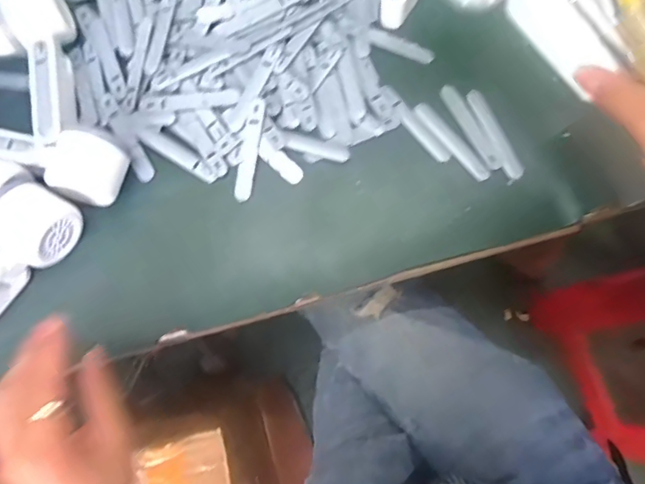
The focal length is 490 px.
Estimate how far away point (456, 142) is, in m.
0.457
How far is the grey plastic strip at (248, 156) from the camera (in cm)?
45.5
